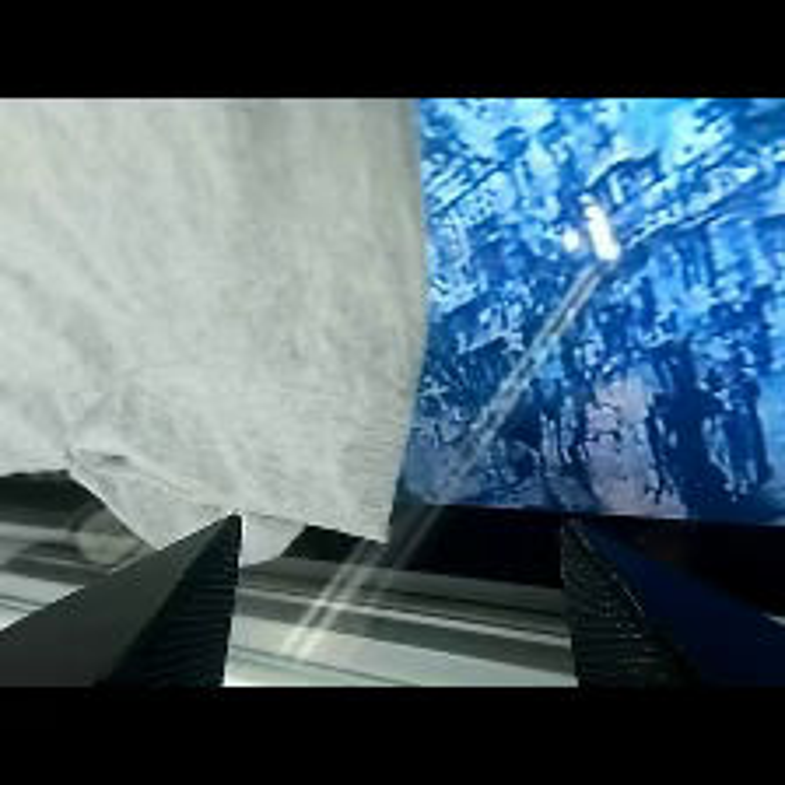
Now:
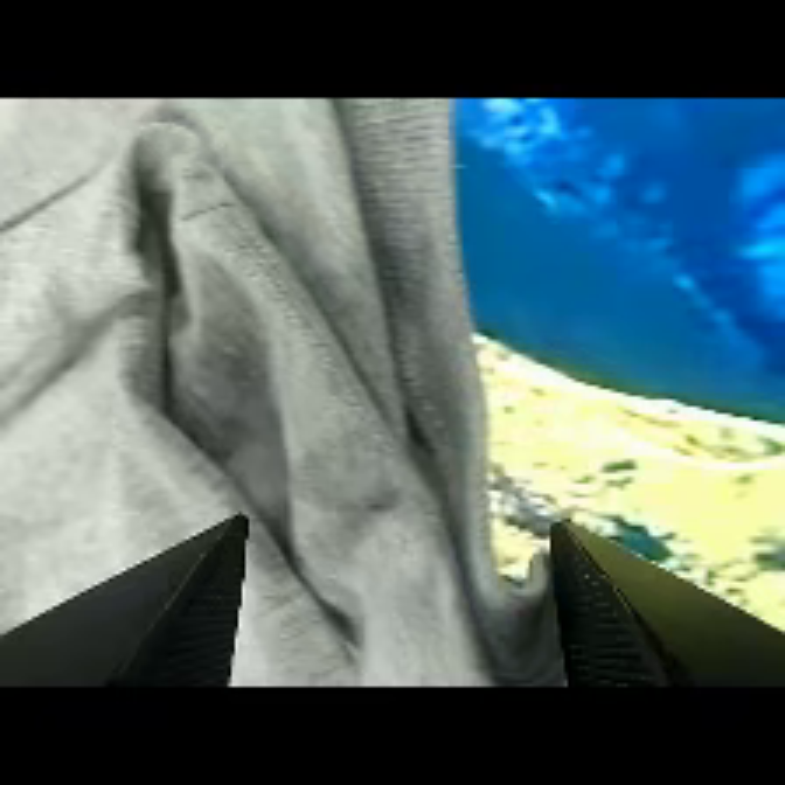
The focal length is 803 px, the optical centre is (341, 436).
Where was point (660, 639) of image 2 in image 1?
on the gripper
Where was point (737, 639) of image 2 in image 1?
on the gripper
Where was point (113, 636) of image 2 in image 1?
on the gripper
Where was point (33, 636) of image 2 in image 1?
on the gripper
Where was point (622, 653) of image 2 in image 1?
on the gripper
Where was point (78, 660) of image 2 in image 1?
on the gripper
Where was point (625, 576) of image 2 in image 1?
on the gripper
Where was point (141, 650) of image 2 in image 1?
on the gripper
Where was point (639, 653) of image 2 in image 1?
on the gripper
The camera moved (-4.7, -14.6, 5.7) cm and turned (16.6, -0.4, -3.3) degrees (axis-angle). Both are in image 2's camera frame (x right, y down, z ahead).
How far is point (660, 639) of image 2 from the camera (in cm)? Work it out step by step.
Same point in image 1: it moves with the camera, so can't triangulate
Depth by eye ≈ 12.7 cm
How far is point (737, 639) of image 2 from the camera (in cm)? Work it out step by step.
Same point in image 1: it moves with the camera, so can't triangulate
Depth by eye ≈ 11.5 cm
